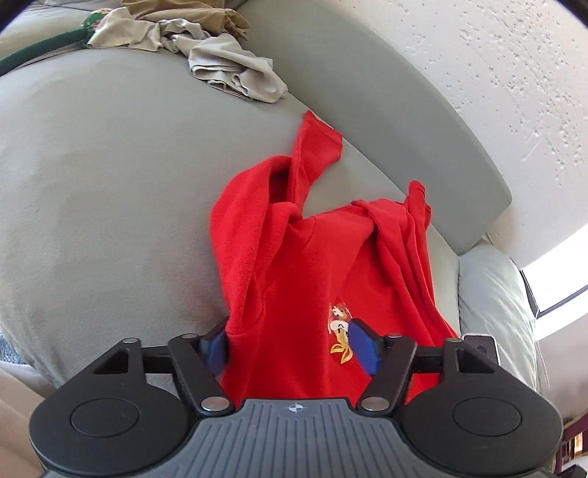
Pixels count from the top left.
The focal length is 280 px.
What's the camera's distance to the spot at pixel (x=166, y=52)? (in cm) 30.8
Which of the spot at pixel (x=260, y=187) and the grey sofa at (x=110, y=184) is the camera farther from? spot at pixel (x=260, y=187)
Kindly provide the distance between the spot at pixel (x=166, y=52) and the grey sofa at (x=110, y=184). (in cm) 33.6
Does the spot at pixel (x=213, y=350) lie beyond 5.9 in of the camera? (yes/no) no
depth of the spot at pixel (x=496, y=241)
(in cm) 75.1
